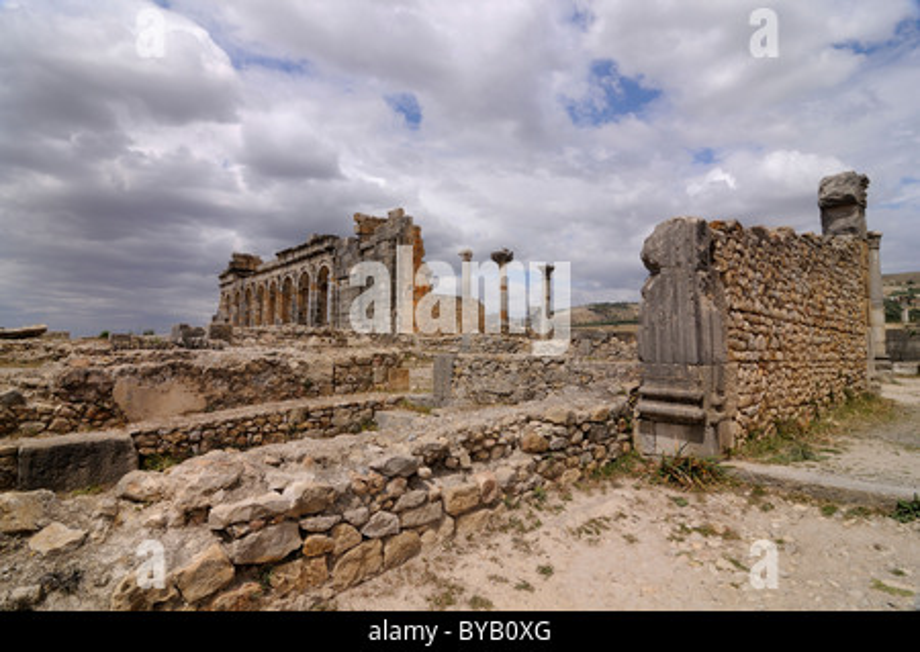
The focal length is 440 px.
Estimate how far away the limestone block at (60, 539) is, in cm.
240.6
